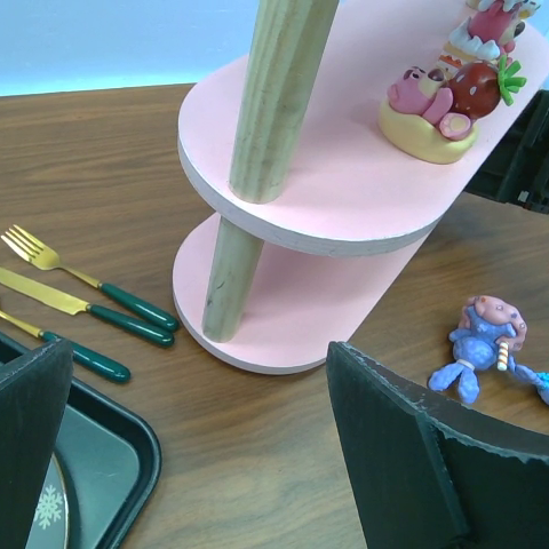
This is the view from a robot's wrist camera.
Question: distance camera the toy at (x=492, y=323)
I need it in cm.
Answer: About 38.5 centimeters.

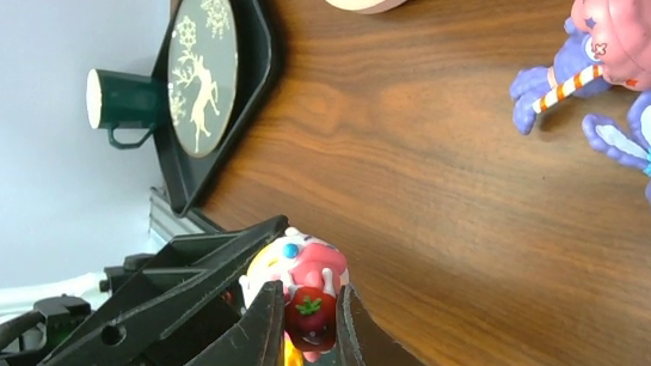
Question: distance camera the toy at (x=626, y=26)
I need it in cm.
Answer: About 17.9 centimeters.

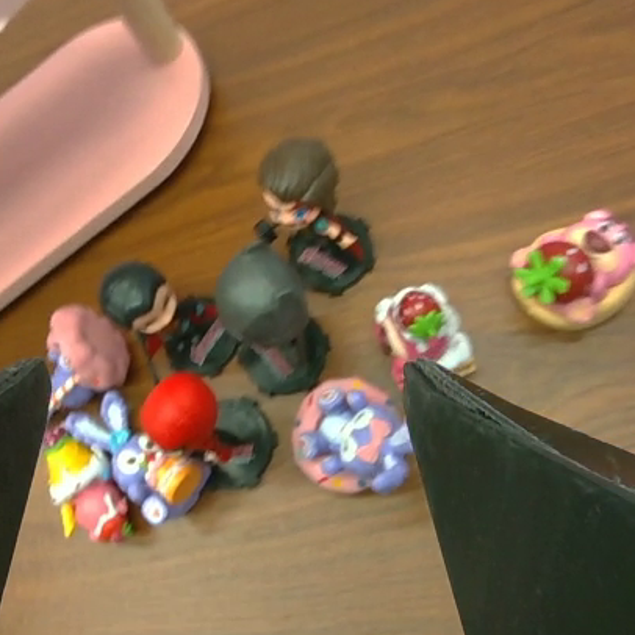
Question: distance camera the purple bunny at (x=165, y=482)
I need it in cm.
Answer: About 33.6 centimeters.

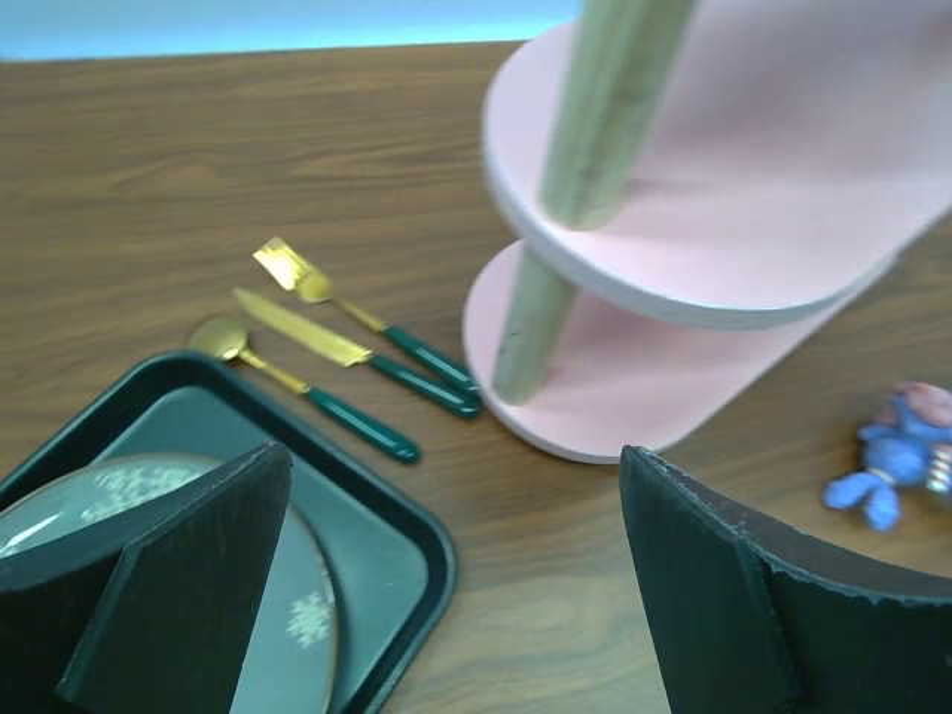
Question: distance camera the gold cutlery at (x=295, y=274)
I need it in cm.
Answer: About 42.1 centimeters.

